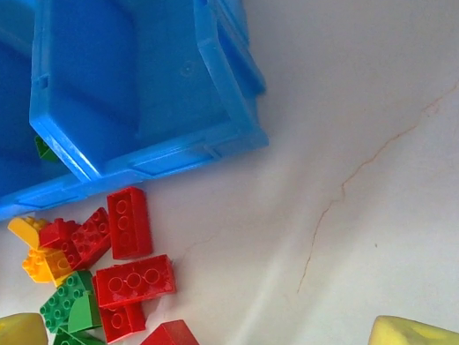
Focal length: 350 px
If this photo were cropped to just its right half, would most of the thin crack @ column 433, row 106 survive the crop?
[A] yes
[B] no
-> A
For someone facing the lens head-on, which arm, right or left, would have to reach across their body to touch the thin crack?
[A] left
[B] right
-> B
